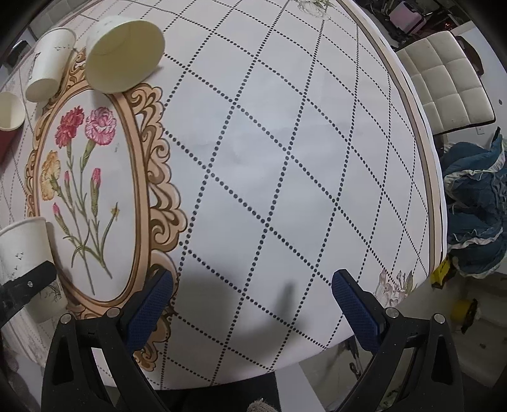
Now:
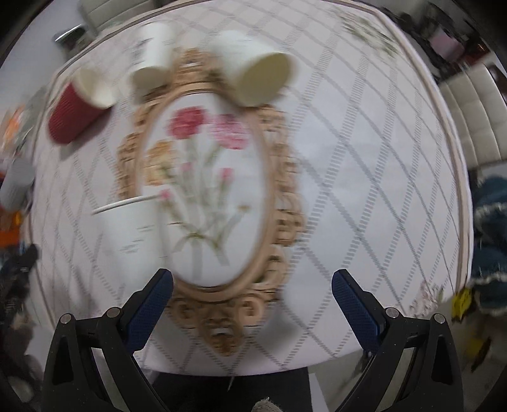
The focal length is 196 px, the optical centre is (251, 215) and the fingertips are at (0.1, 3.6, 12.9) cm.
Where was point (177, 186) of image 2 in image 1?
[61, 198]
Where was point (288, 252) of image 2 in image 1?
[175, 258]
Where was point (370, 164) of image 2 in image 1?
[281, 128]
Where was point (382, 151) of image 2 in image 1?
[303, 111]
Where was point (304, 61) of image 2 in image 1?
[199, 26]
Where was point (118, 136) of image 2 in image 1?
[26, 155]
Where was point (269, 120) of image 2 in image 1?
[139, 101]
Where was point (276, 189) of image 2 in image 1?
[149, 182]
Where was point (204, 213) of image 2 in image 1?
[83, 223]
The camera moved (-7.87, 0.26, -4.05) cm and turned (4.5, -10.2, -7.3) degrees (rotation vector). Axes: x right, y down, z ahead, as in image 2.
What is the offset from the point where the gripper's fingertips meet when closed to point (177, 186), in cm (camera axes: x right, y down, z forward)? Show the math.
Same point in image 1: (61, 198)
Lens distortion: too large to triangulate
Depth ~ 19.6 cm
Right of the camera ~ -7.9 cm
Down from the camera ~ -3.1 cm
From the fingertips = (right, down, depth) - fingertips = (-7.9, -3.1, 19.6) - (0.1, 3.6, 12.9) = (-8.0, -6.7, 6.7) cm
Between the fingers? no
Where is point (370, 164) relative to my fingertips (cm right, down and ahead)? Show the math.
Same point in image 1: (281, 128)
Lens distortion: too large to triangulate
Depth ~ 19.3 cm
Right of the camera ~ 13.9 cm
Down from the camera ~ -6.0 cm
From the fingertips = (right, down, depth) - fingertips = (13.9, -6.0, 19.3) - (0.1, 3.6, 12.9) = (13.8, -9.6, 6.4) cm
Between the fingers? no
